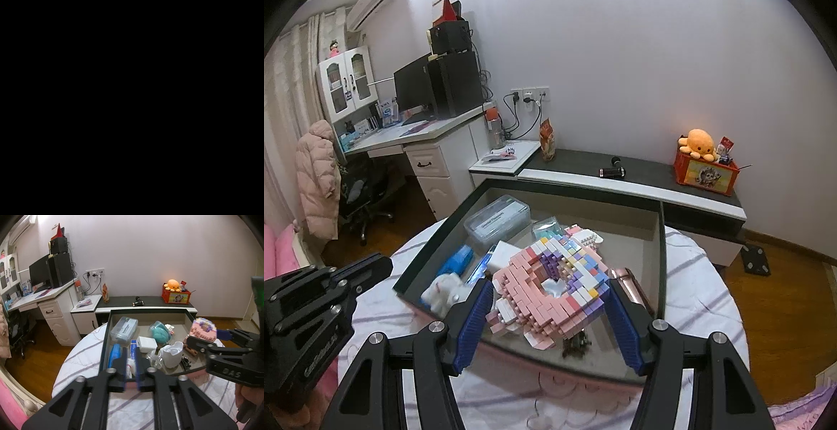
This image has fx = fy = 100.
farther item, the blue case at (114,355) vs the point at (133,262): point at (133,262)
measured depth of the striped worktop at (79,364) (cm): 23.8
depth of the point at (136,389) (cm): 19.0
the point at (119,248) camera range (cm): 93.2
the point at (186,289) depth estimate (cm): 111.0
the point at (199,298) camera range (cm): 129.9
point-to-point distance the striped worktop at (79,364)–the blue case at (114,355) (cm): 10.3
